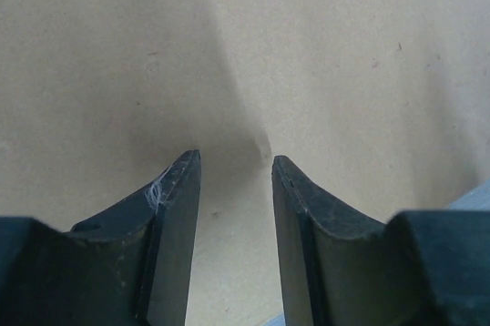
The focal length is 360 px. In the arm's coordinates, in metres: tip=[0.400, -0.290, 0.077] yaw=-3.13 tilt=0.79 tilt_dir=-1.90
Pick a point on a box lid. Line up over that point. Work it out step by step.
Box lid: pixel (247, 51)
Where the gripper would land: (223, 149)
Gap right in the image ≈ 0.012 m
Gap up in the image ≈ 0.044 m
Image right, in the arm's axes = (cos(yaw), sin(yaw)) = (cos(-3.13), sin(-3.13)) = (-1.000, -0.012)
Image up, in the arm's axes = (-sin(yaw), cos(yaw)) = (0.012, -1.000)
Move = gap right · image right + gap up · image up = 0.012 · (-1.000, -0.012) + 0.044 · (0.012, -1.000) = (-0.011, -0.044) m
Target = tip + move = (0.400, -0.290) + (-0.011, -0.044) = (0.389, -0.334) m
Distance to move = √((-0.011)² + (-0.044)²) = 0.045 m
Already lined up (within 0.02 m)? 0.045 ≥ 0.02, so no
